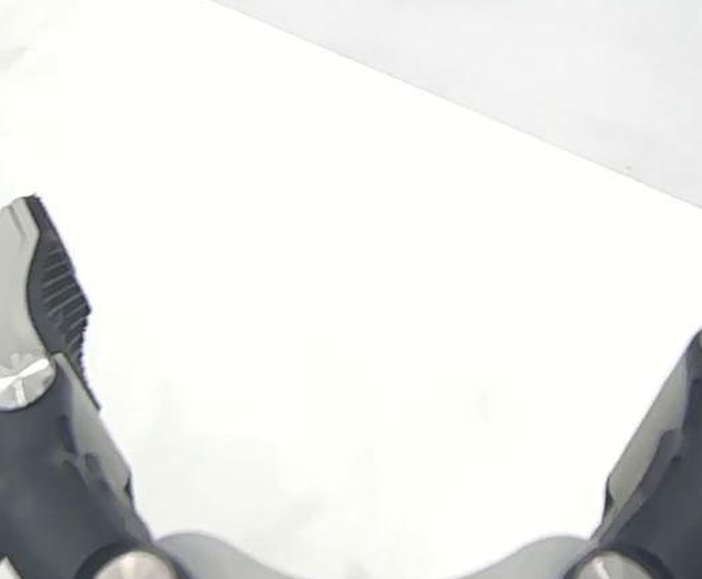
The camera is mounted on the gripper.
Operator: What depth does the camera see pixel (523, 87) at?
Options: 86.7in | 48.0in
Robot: 48.0in
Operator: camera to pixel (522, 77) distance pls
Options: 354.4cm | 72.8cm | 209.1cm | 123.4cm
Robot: 123.4cm
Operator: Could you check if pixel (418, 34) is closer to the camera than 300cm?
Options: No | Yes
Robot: Yes
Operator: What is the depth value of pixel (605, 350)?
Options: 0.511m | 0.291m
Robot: 0.291m
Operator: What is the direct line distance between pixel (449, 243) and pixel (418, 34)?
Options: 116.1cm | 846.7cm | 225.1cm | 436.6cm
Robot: 116.1cm
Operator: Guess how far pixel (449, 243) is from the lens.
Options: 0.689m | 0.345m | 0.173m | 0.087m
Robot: 0.345m
